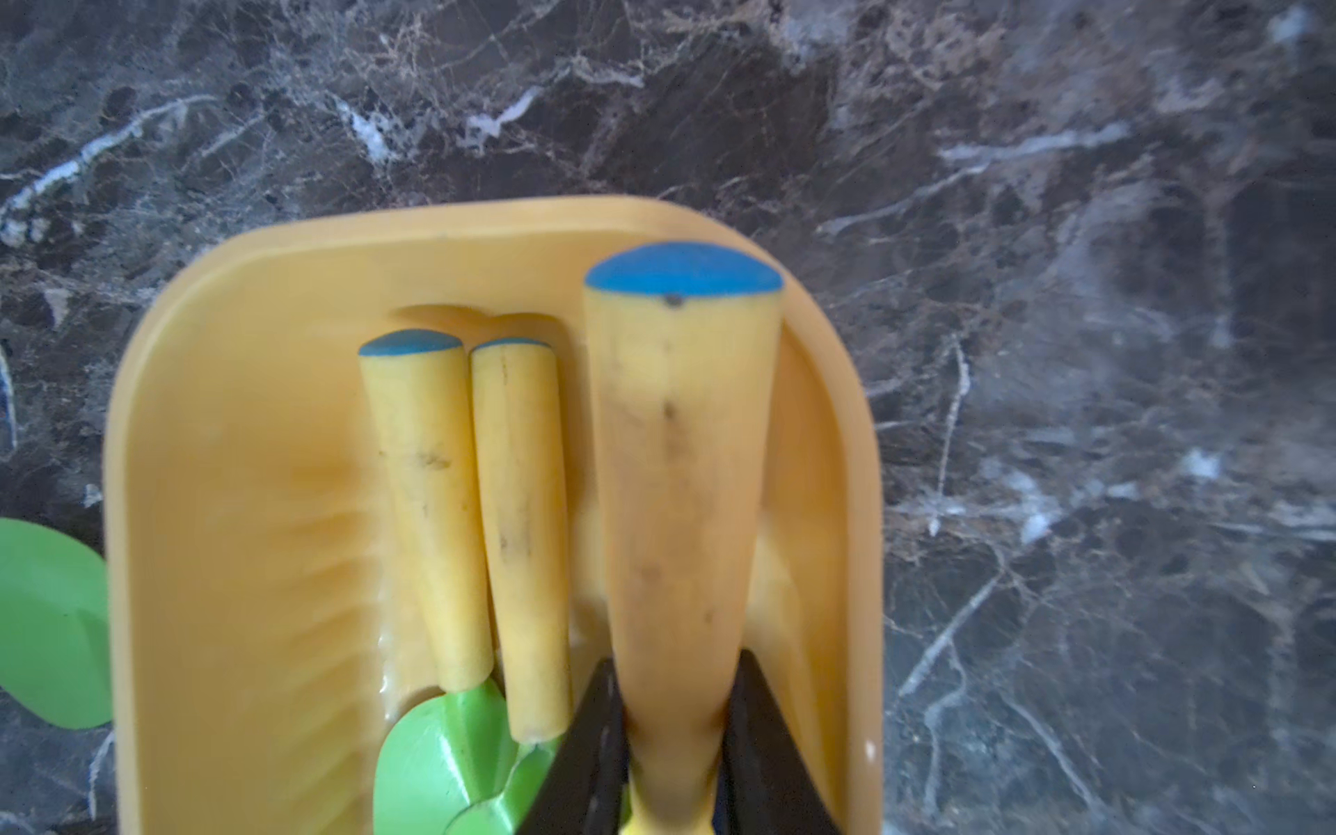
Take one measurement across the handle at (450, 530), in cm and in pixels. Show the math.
Real size: about 9.8 cm
Edge pixels: (407, 331), (484, 681)
Apparent size = sqrt((484 - 407)^2 + (681 - 331)^2) = 358 px
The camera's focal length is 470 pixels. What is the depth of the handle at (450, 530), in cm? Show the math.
Distance from the camera = focal length * real size / apparent size = 470 * 9.8 / 358 = 12.9 cm
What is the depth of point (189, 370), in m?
0.107
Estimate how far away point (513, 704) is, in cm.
13.1
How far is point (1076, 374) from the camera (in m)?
0.130
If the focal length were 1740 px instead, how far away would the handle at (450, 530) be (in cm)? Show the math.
Distance from the camera = focal length * real size / apparent size = 1740 * 9.8 / 358 = 47.6 cm
